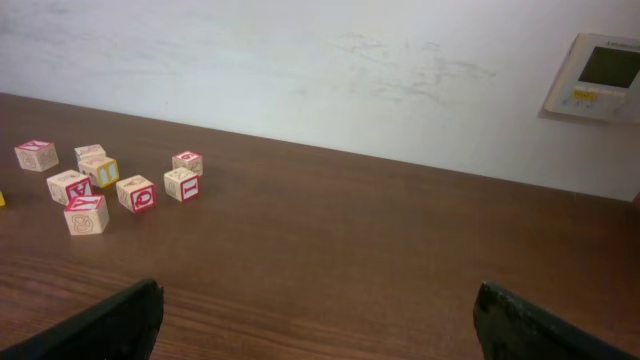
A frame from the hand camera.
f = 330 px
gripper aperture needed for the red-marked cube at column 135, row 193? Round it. 4 cm.
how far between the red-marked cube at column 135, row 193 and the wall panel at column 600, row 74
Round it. 71 cm.
